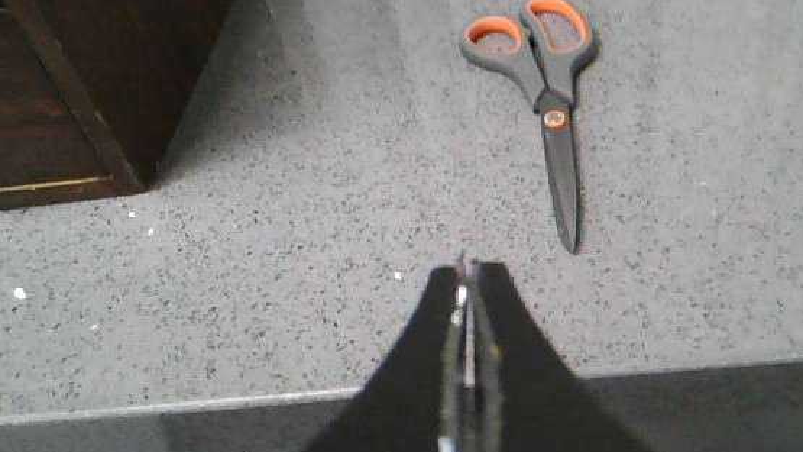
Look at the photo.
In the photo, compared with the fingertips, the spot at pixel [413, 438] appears lower.
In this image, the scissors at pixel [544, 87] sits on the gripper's right.
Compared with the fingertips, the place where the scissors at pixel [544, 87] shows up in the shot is higher.
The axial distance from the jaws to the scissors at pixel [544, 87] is 26.3cm.
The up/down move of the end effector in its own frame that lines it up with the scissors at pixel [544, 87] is 4.5cm down.
